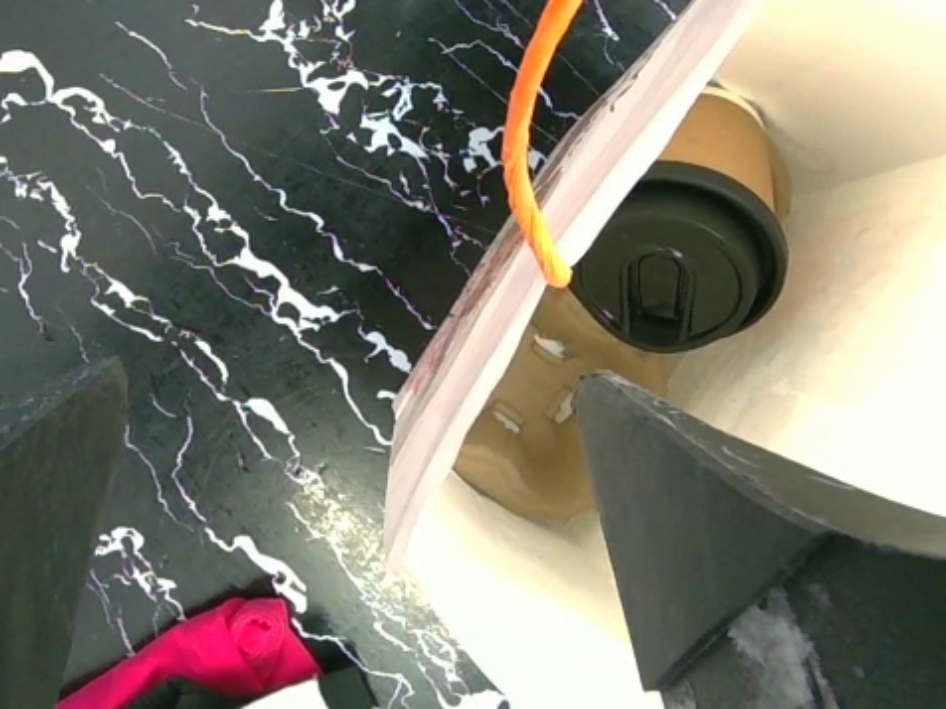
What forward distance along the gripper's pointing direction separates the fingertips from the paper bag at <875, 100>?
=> About 6.3 in along the axis.
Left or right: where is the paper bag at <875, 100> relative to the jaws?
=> That's right.
